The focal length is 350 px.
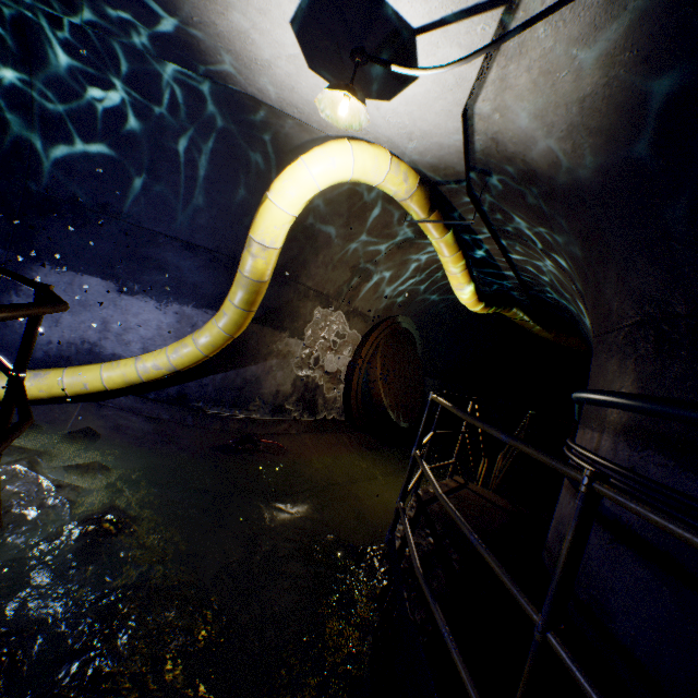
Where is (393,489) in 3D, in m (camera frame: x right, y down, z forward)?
(0.87, 2.76, 6.87)

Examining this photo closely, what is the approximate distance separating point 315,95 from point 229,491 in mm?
4779

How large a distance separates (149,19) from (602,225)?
443cm

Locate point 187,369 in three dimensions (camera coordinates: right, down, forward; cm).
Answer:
(-241, 30, 519)

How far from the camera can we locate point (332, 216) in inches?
218

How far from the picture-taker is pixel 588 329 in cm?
577

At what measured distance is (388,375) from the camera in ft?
27.8

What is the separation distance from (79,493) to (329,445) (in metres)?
4.53

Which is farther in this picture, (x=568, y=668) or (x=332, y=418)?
(x=332, y=418)

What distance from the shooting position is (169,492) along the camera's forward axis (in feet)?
14.3

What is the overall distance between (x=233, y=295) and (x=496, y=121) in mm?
3484

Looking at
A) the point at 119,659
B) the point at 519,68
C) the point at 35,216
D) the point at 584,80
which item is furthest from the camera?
the point at 35,216

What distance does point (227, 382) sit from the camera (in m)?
5.86

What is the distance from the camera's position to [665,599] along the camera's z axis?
6.45 feet

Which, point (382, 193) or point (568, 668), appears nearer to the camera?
point (568, 668)

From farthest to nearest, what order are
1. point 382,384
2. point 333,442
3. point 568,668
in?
1. point 382,384
2. point 333,442
3. point 568,668

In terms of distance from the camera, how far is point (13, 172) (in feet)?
15.9

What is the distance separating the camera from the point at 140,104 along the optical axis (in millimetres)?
4371

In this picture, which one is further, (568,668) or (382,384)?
(382,384)

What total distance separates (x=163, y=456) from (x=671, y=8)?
617cm

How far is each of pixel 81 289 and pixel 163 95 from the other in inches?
118

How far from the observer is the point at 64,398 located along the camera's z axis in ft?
16.9

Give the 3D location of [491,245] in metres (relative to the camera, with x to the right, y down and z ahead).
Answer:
(2.39, -1.73, 5.86)
